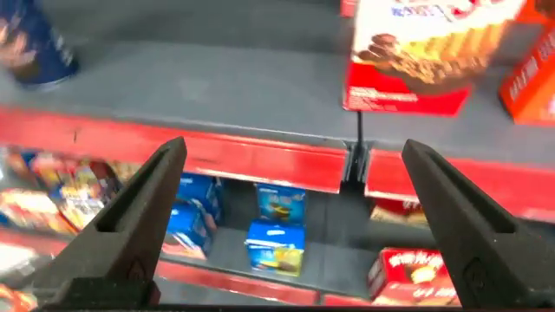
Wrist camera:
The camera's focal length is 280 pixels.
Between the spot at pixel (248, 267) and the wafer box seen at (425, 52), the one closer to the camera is the wafer box seen at (425, 52).
